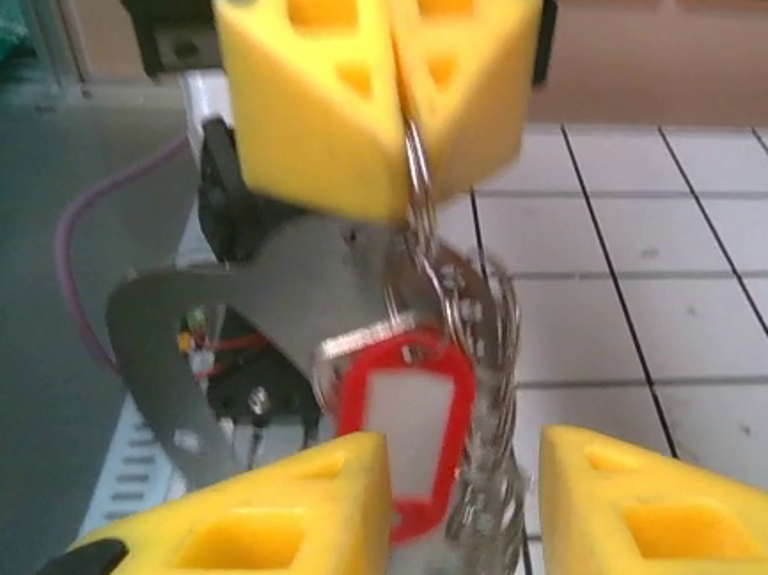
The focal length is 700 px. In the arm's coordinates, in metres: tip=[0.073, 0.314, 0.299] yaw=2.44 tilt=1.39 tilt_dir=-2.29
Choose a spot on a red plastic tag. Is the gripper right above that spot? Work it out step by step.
Red plastic tag: at (396, 382)
Where the gripper would land: below the picture
Gap right in the picture ≈ -0.009 m
Gap up in the picture ≈ 0.019 m
Picture right, in the arm's axes = (cos(yaw), sin(yaw)) = (cos(2.44), sin(2.44)) = (-0.764, 0.645)
Picture up, in the arm's axes = (-sin(yaw), cos(yaw)) = (-0.645, -0.764)
Move = gap right · picture right + gap up · picture up = -0.009 · (-0.764, 0.645) + 0.019 · (-0.645, -0.764) = (-0.005, -0.020) m
Target = tip + move = (0.073, 0.314) + (-0.005, -0.020) = (0.068, 0.294) m
Distance to move = √((-0.005)² + (-0.020)²) = 0.021 m
Lined up (within 0.02 m)? 0.021 ≥ 0.02, so no
